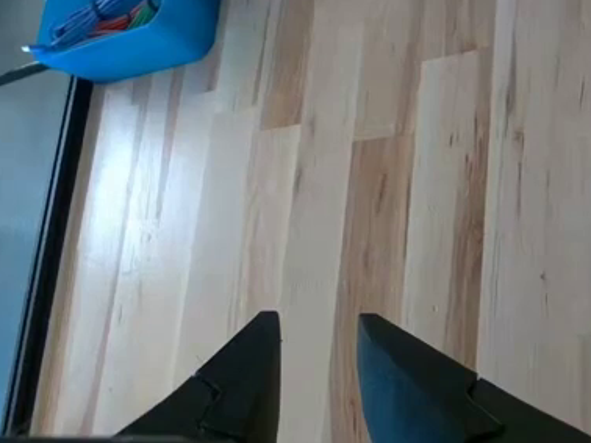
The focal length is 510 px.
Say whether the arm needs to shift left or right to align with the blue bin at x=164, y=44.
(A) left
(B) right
(A) left

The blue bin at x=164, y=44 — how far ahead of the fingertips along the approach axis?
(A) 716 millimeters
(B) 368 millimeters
(B) 368 millimeters

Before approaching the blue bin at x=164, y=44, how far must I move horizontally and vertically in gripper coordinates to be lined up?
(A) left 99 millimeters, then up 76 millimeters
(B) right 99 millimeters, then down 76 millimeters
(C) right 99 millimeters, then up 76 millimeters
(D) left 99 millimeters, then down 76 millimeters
(A) left 99 millimeters, then up 76 millimeters

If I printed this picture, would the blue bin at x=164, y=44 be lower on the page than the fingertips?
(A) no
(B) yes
(A) no

